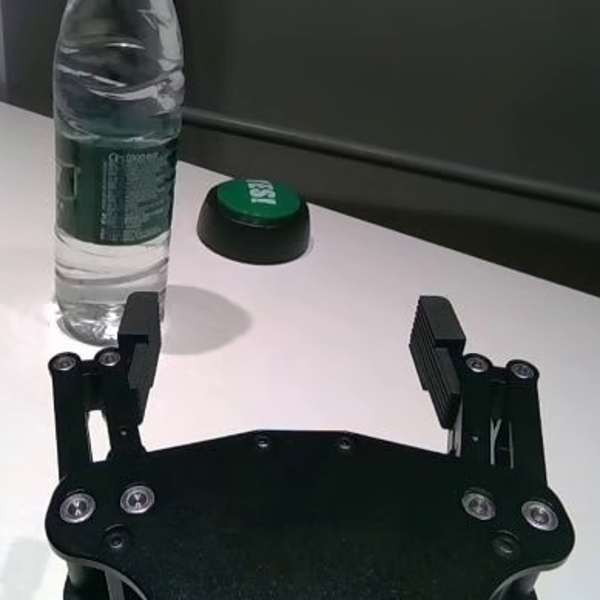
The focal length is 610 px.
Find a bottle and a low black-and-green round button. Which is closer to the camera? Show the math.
Bottle: at (117, 84), depth ≈ 26.1 cm
Low black-and-green round button: at (252, 218), depth ≈ 42.5 cm
Depths: 26.1 < 42.5
Closer to the camera: bottle
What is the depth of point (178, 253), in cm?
43.7
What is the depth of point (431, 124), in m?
0.936
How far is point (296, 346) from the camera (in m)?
0.362
